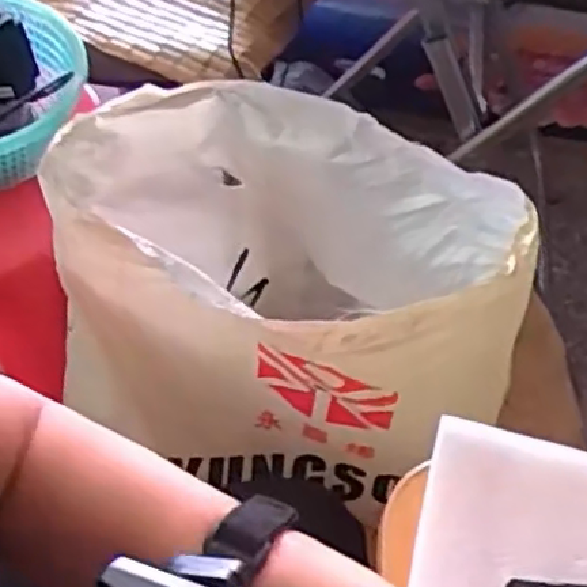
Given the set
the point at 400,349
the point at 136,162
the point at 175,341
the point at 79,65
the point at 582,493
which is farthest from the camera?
the point at 79,65

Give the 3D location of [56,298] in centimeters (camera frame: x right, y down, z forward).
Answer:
(-22.2, 0.4, 81.1)

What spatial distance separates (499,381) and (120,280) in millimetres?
315

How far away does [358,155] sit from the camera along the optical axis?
0.801 m

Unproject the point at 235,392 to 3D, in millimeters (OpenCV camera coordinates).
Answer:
(-49, 84, 744)

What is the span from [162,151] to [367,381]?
351 mm

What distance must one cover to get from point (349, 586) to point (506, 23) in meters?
1.321

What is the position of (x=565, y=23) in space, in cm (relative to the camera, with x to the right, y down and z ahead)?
(45.2, -44.8, 152.0)

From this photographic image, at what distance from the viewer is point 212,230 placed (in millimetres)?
908

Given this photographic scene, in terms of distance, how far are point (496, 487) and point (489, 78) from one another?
1.251 metres

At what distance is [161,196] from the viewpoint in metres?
0.886

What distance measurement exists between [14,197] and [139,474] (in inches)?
20.33

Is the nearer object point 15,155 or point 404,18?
point 15,155

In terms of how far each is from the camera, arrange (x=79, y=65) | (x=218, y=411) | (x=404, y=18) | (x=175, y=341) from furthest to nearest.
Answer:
1. (x=404, y=18)
2. (x=79, y=65)
3. (x=218, y=411)
4. (x=175, y=341)

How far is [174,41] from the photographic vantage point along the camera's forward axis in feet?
3.816

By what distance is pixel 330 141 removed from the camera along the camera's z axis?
0.809 m

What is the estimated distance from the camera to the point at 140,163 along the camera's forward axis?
2.837ft

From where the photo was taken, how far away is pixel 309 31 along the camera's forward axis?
4.978ft

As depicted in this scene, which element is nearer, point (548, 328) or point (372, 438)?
point (372, 438)

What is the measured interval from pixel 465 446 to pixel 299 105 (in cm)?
45.4

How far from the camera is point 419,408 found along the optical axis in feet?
2.283

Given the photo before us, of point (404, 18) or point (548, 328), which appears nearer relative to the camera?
point (548, 328)

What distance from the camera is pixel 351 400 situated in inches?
26.58
